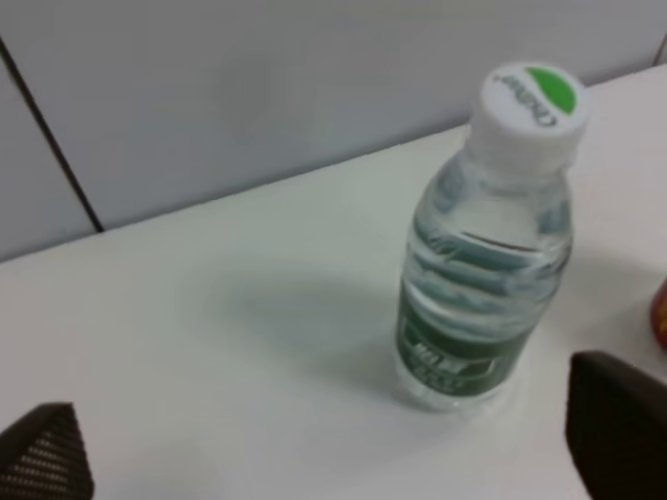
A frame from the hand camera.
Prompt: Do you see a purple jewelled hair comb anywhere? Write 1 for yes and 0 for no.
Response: 0

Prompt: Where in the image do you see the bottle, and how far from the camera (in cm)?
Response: (x=485, y=261), 20 cm

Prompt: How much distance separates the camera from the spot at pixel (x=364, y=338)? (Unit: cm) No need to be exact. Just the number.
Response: 30

